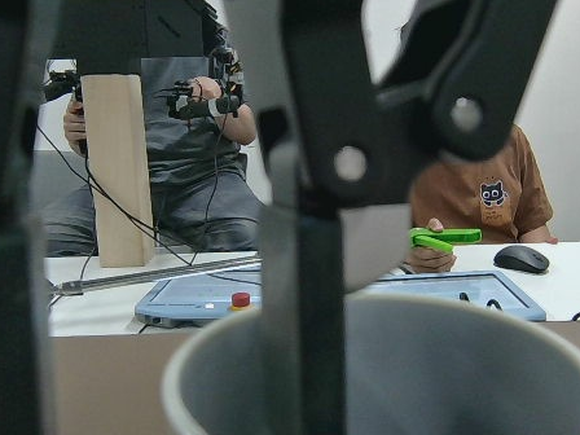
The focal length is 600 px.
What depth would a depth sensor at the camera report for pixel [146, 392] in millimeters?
541 mm.
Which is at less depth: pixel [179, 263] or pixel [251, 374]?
Pixel [251, 374].
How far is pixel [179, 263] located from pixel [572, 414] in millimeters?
1180 mm.
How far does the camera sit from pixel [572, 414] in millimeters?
120 mm.
